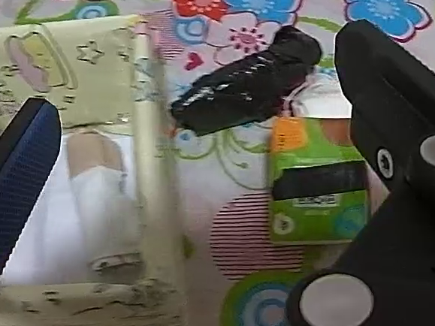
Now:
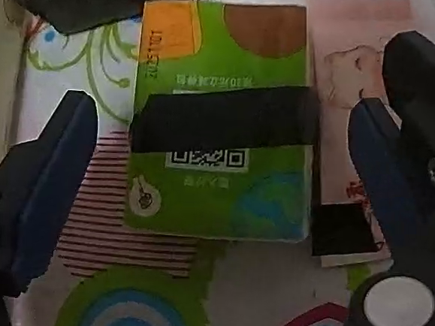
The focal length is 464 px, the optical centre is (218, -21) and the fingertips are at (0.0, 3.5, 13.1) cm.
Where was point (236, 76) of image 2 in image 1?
[328, 157]
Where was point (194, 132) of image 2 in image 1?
[308, 187]
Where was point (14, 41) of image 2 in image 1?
[170, 141]
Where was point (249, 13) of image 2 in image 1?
[332, 123]
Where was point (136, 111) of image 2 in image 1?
[272, 179]
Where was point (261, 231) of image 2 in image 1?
[345, 236]
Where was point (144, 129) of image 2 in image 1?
[280, 188]
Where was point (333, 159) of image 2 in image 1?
[375, 198]
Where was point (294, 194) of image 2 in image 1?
[360, 216]
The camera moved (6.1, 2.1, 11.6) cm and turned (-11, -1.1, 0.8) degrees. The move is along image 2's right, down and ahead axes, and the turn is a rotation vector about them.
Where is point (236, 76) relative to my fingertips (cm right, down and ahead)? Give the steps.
In image 1: (328, 157)
Lens distortion: too large to triangulate
Depth ~ 13.6 cm
Right of the camera = (x - centre x) * depth / focal length = (236 - 218) * 13.6 / 464 = 0.5 cm
Down from the camera = (y - centre y) * depth / focal length = (76 - (-21)) * 13.6 / 464 = 2.8 cm
From the fingertips = (right, down, depth) - fingertips = (0.5, 2.8, 13.6) - (0.0, 3.5, 13.1) = (0.5, -0.7, 0.5) cm
Would closing now pinch that exact spot? maybe
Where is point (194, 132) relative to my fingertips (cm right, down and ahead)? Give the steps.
In image 1: (308, 187)
Lens distortion: too large to triangulate
Depth ~ 12.9 cm
Right of the camera = (x - centre x) * depth / focal length = (194 - 218) * 12.9 / 464 = -0.7 cm
Down from the camera = (y - centre y) * depth / focal length = (132 - (-21)) * 12.9 / 464 = 4.3 cm
From the fingertips = (right, down, depth) - fingertips = (-0.7, 4.3, 12.9) - (0.0, 3.5, 13.1) = (-0.7, 0.8, -0.2) cm
Would closing now pinch that exact spot? yes
